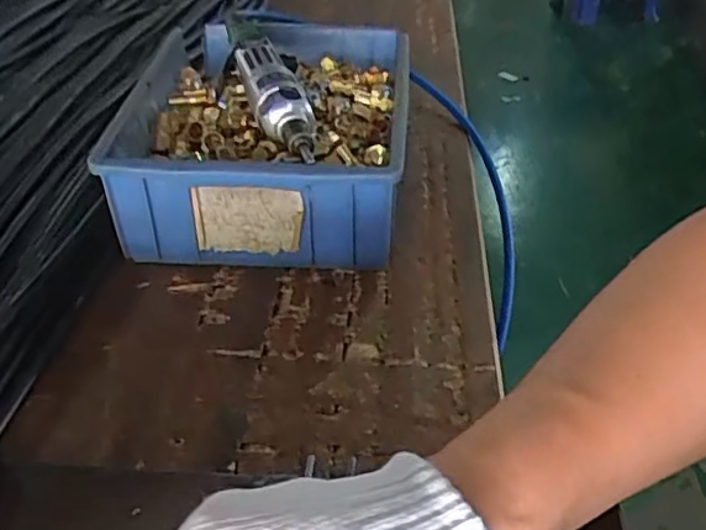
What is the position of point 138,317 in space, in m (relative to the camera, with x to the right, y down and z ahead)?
(-0.139, 0.034, 0.478)

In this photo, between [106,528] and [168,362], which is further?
[168,362]

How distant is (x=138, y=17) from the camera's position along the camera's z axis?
2.861 ft

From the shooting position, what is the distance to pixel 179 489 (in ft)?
1.143

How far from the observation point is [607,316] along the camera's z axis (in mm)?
328

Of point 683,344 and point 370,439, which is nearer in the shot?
point 683,344

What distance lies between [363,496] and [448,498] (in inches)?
1.10

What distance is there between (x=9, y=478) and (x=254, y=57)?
34.1 cm

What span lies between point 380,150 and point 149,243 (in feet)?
0.565

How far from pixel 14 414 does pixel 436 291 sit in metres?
0.269

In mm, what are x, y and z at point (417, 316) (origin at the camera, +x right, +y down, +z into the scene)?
(43, 34, 481)

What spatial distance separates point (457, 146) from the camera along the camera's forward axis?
2.253 feet

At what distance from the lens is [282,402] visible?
16.44 inches

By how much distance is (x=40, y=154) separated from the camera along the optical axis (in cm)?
63.7

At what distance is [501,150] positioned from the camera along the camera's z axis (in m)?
2.423

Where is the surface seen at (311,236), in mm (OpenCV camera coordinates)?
(-28, -20, 505)

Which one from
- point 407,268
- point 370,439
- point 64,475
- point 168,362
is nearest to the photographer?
point 64,475

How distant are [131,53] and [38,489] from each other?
22.44 inches

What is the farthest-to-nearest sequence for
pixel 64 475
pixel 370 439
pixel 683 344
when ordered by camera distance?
pixel 370 439 → pixel 64 475 → pixel 683 344

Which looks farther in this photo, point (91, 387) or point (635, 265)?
point (91, 387)

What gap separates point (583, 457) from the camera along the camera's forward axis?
0.895 ft

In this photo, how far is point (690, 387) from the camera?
1.004 ft

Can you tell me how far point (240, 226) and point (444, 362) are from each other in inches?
6.63
